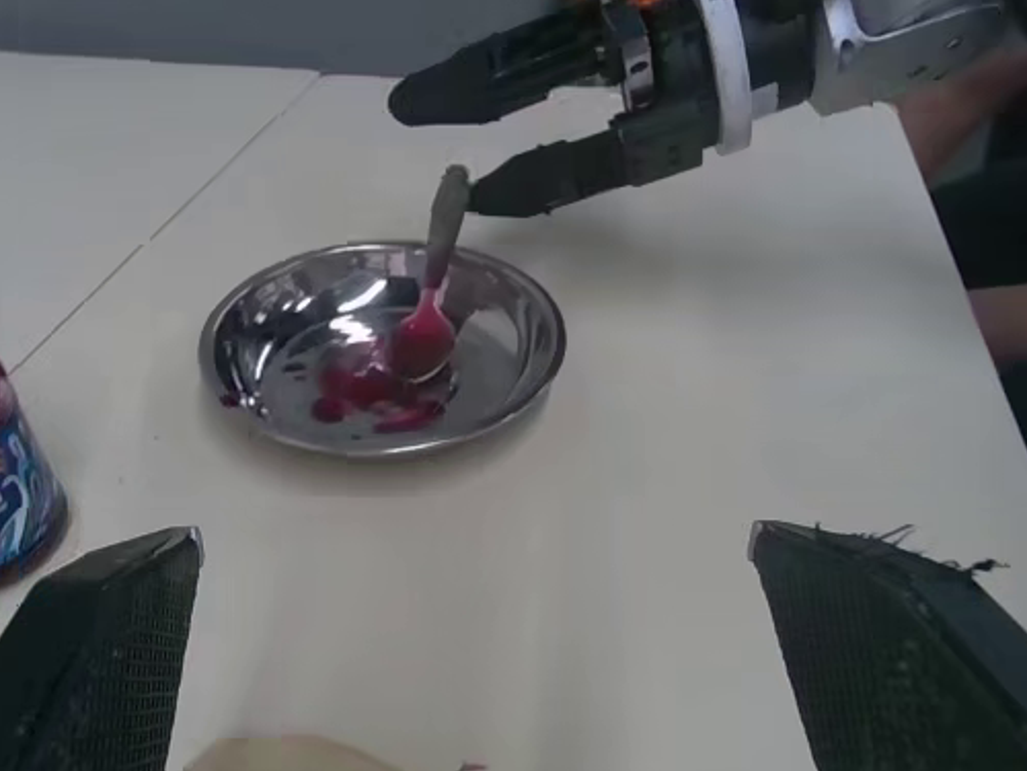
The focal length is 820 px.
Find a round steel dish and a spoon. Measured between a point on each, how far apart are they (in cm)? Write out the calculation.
Round steel dish: pixel (311, 319), depth ≈ 34.1 cm
Spoon: pixel (424, 340), depth ≈ 32.1 cm
Offset across the image ≈ 4.8 cm
Depth offset = 34.1 − 32.1 = 2.0 cm
Straight-line distance = √(offset across the image² + depth offset²) = √(4.8² + 2.0²) = 5.2 cm
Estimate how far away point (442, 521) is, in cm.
26.8
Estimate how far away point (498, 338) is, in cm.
32.2
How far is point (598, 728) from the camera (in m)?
0.213
